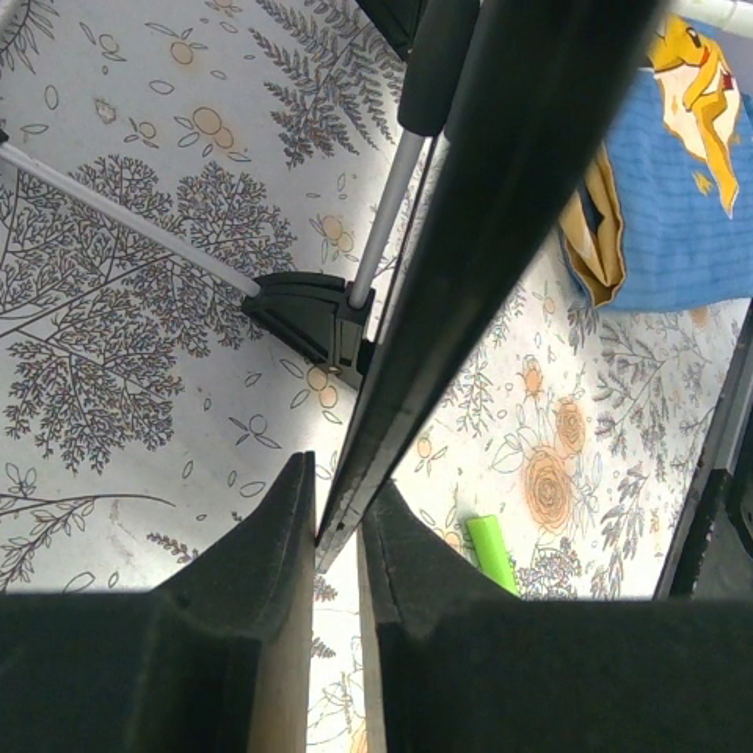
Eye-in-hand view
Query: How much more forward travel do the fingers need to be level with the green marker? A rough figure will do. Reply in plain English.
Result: Counting only the direction the gripper points, the green marker is ahead of the jaw tips by 50 mm.
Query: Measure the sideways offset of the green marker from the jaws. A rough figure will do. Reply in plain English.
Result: The sideways correction needed to align the end effector with the green marker is 58 mm to the right.
